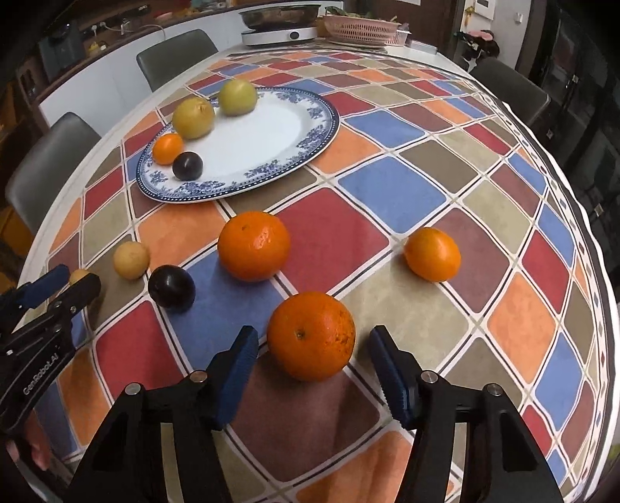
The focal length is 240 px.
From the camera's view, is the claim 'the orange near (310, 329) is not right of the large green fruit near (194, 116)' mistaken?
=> Yes
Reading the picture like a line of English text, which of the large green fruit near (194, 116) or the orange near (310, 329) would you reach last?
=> The orange
